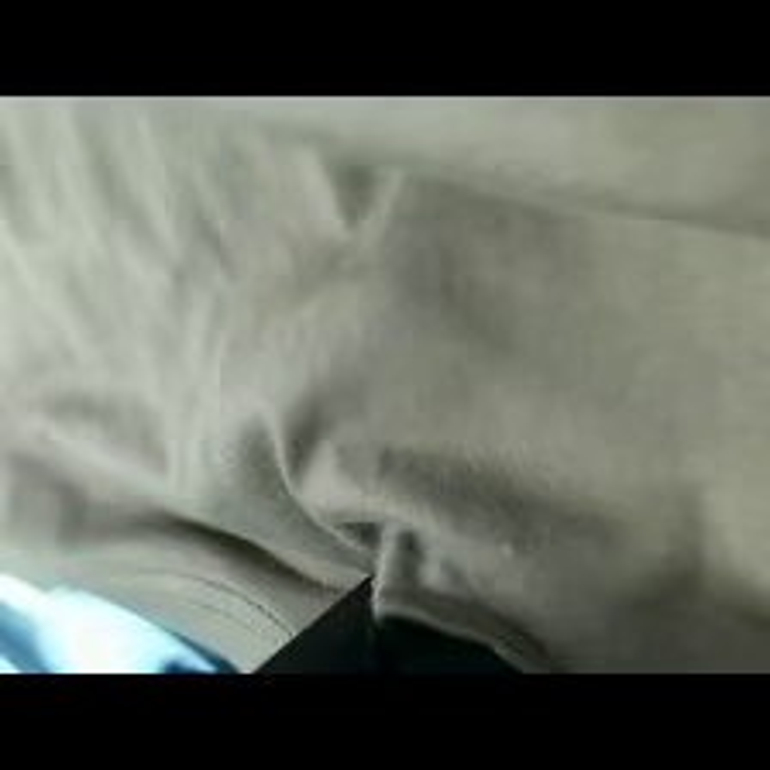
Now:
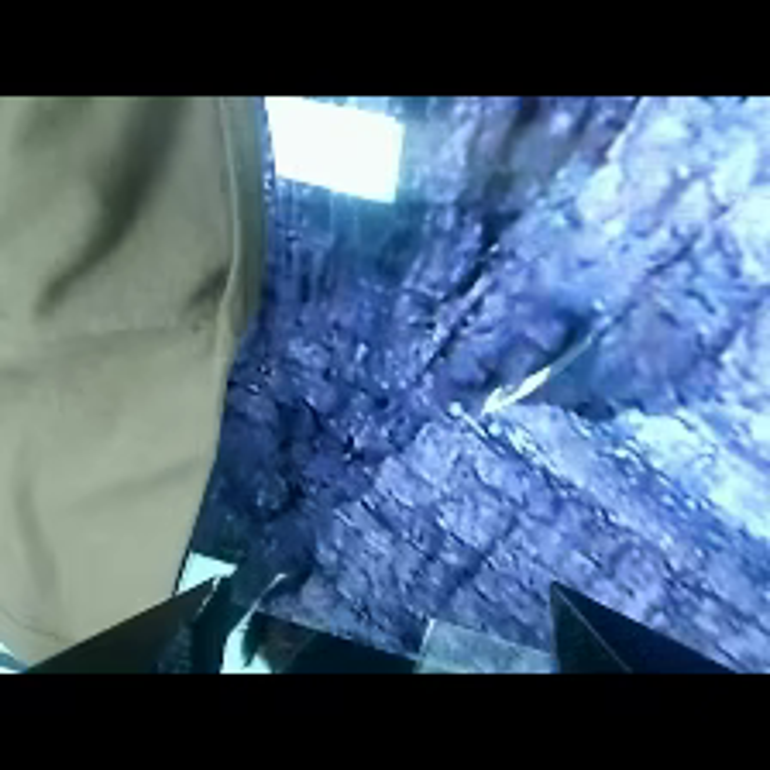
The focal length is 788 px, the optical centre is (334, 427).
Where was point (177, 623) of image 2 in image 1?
on the gripper
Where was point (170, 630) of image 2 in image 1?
on the gripper
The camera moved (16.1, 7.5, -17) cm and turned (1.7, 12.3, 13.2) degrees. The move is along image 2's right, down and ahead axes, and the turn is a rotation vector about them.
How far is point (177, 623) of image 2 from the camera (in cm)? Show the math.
In image 1: it moves with the camera, so can't triangulate
Estimated depth ~ 15.9 cm
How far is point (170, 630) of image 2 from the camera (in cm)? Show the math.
In image 1: it moves with the camera, so can't triangulate
Estimated depth ~ 15.5 cm
